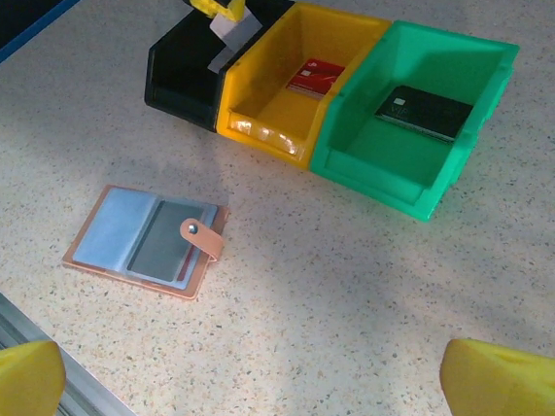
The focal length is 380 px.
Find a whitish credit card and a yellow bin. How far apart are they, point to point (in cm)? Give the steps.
Whitish credit card: pixel (225, 31), depth ≈ 45.8 cm
Yellow bin: pixel (263, 127), depth ≈ 39.7 cm
Offset across the image ≈ 13.8 cm
Depth offset = 45.8 − 39.7 = 6.1 cm
Straight-line distance = √(offset across the image² + depth offset²) = √(13.8² + 6.1²) = 15.1 cm
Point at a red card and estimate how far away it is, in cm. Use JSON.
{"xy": [317, 77], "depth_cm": 47.2}
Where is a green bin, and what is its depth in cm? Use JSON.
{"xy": [370, 167], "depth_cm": 34.4}
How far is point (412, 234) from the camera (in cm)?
35.2
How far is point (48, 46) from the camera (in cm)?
66.9
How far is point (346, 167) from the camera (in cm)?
35.5
